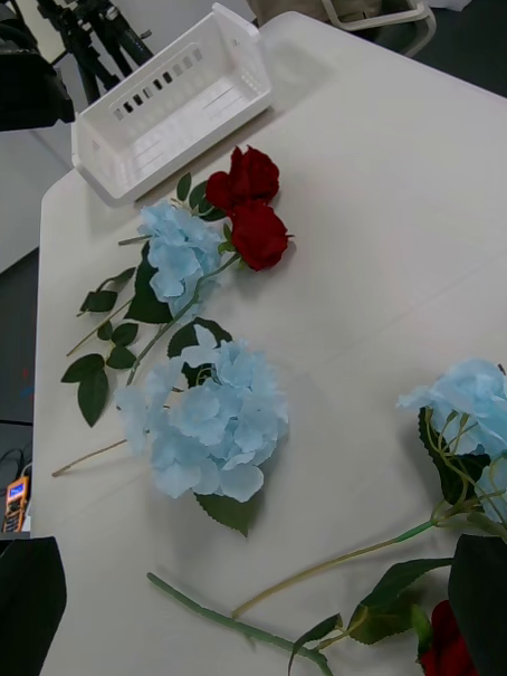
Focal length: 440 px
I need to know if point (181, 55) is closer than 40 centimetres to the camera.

No.

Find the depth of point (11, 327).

241.1 centimetres.

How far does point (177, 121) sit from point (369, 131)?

47.6 centimetres.

